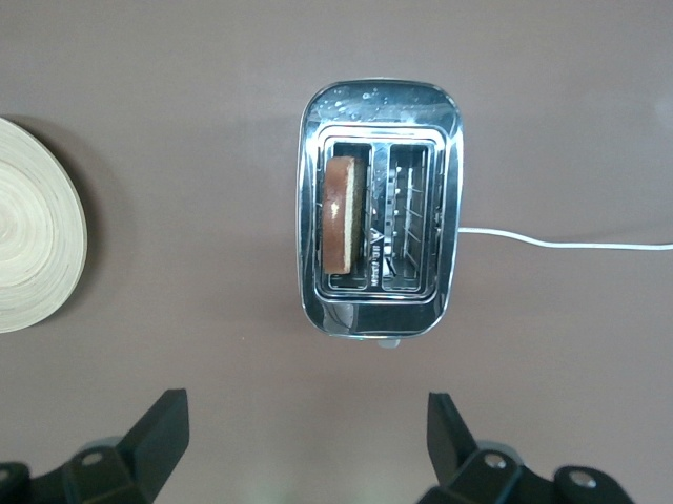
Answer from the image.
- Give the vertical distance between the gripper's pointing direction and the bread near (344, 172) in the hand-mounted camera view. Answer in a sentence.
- In the tool frame, the up-or-down offset from the tool line to the bread is 10.6 cm up.
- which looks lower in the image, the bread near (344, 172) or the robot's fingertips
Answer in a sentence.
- In the image, the robot's fingertips appear lower than the bread near (344, 172).
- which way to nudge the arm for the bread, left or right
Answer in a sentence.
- Relative to the gripper, the bread is on the right.
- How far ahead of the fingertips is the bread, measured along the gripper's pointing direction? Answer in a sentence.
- The fingertips would come level with the bread after a forward move of 18.5 cm.
